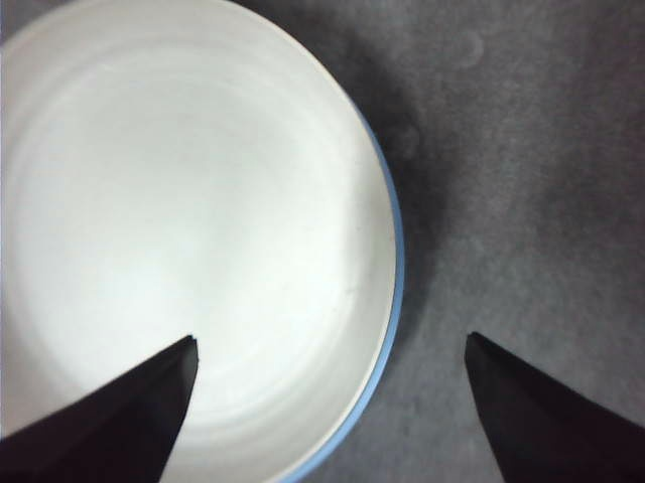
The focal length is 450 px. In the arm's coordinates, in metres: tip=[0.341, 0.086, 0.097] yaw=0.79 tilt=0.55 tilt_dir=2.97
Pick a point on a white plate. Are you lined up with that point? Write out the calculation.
White plate: pixel (198, 188)
Spot straight below the gripper: (373, 329)
Error right in the picture ≈ -0.087 m
Error up in the picture ≈ 0.059 m
Picture right, in the arm's axes = (cos(yaw), sin(yaw)) = (cos(0.79), sin(0.79)) = (0.704, 0.710)
Picture up, in the arm's axes = (-sin(yaw), cos(yaw)) = (-0.710, 0.704)
Move = error right × picture right + error up × picture up = -0.087 × (0.704, 0.710) + 0.059 × (-0.710, 0.704) = (-0.103, -0.020) m
Goal = tip + move = (0.341, 0.086) + (-0.103, -0.020) = (0.238, 0.066) m
Distance to move = √((-0.103)² + (-0.020)²) = 0.105 m
Lined up (within 0.02 m)? 0.105 ≥ 0.02, so no
